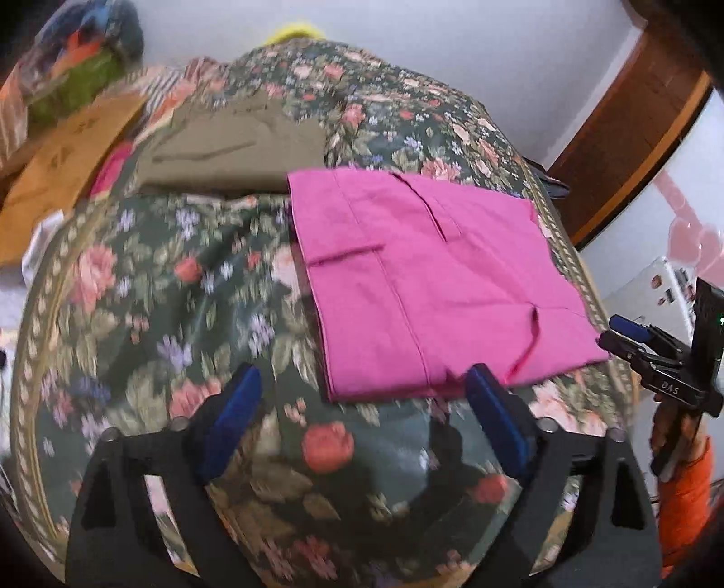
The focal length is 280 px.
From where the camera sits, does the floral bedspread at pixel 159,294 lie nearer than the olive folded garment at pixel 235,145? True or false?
True
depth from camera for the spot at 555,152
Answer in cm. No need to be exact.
Somewhere near 175 centimeters.
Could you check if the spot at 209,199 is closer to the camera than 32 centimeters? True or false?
True
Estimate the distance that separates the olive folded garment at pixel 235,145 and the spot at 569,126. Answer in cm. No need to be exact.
About 258 centimeters.
